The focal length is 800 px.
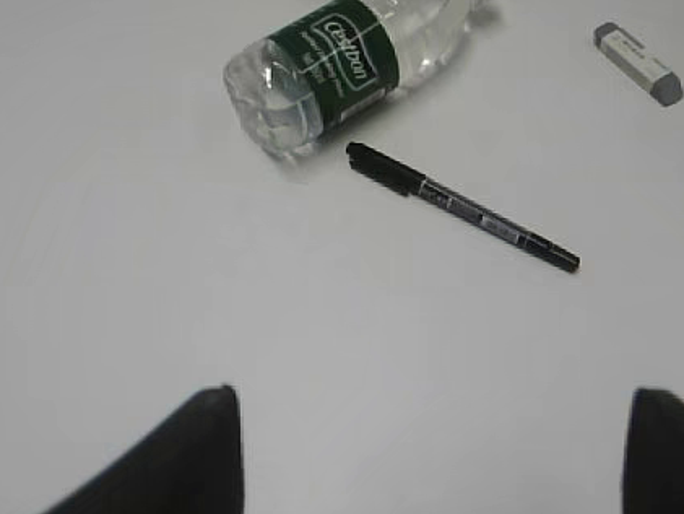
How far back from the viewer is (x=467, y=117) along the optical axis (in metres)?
0.452

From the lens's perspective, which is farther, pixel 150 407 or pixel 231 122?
pixel 231 122

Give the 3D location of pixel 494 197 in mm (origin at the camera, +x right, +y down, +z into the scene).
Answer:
(82, -32, 422)

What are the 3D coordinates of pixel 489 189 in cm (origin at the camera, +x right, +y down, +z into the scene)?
(8.0, -3.6, 42.4)

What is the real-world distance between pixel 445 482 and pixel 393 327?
7.7cm

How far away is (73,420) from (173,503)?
30.1 centimetres

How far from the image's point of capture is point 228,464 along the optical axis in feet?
0.376

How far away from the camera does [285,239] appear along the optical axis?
419 millimetres

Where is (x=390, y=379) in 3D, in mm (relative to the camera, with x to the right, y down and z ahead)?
(23, 57, 372)

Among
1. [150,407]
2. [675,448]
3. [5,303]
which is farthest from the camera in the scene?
[5,303]

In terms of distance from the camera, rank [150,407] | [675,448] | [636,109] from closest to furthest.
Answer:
[675,448], [150,407], [636,109]

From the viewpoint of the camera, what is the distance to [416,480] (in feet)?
1.137

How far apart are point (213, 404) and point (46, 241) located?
346mm

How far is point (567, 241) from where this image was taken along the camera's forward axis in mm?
403

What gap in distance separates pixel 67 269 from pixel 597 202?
27.5 cm

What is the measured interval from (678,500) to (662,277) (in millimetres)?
317

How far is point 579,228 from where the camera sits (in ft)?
1.335

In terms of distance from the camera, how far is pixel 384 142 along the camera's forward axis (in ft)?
1.469

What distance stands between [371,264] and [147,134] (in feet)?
0.512

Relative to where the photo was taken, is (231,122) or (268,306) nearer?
(268,306)

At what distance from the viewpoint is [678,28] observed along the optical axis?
477mm

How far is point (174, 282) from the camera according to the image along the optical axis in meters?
0.411
